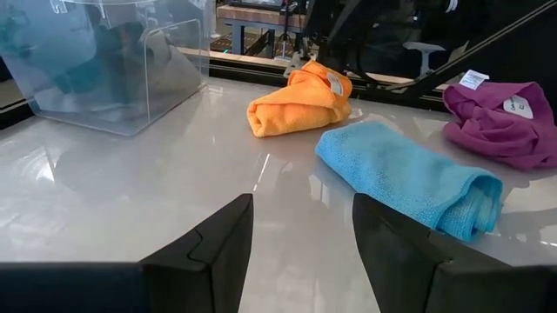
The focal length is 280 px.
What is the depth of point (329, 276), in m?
0.20
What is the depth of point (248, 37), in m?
1.69
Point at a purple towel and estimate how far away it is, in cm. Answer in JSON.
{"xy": [513, 137], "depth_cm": 32.5}
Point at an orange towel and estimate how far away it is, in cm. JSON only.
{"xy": [308, 105], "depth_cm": 35.5}
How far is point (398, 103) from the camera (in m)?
0.48
